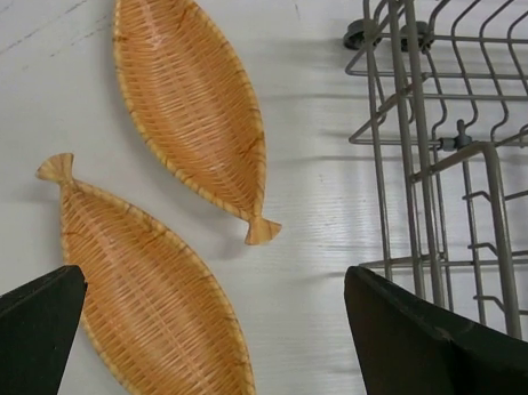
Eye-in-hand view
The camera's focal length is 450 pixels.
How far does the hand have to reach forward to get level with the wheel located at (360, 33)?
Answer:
Looks like 32.5 centimeters.
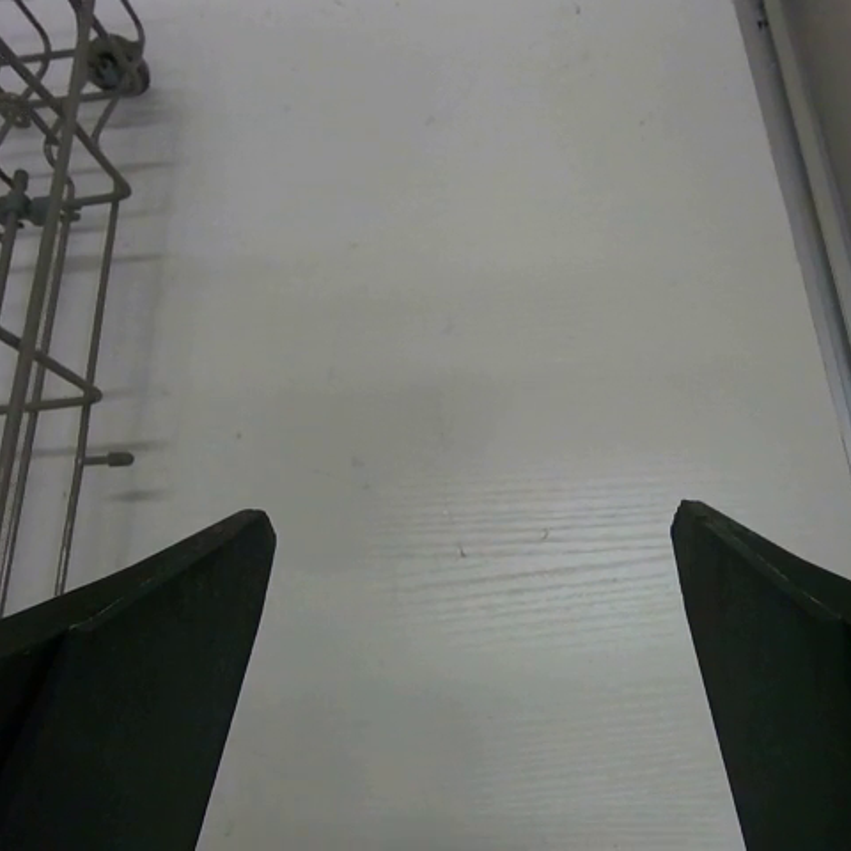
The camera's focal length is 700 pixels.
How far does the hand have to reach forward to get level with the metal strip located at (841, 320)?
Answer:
Looks like 20.0 centimeters.
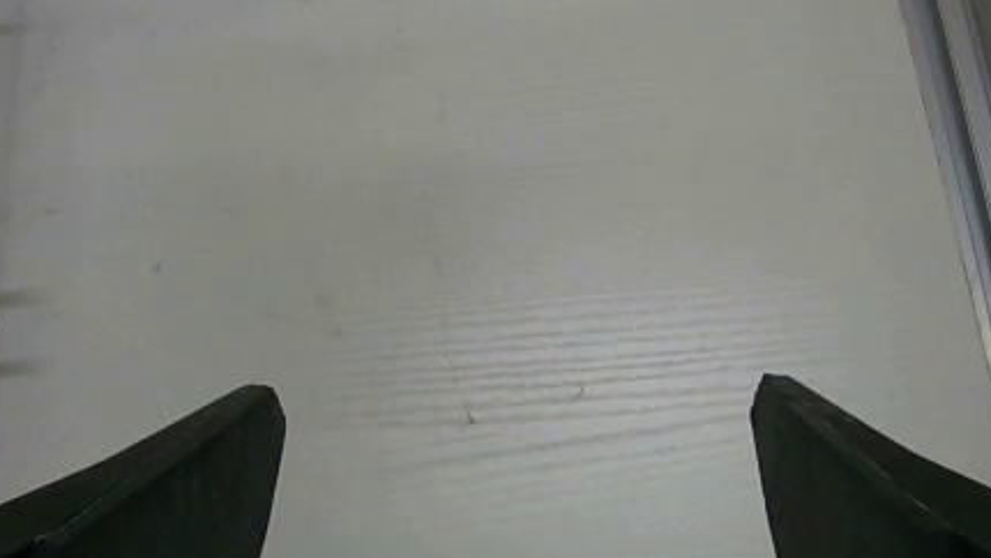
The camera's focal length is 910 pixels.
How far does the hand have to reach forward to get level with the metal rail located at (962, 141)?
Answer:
Looks like 19.0 centimeters.
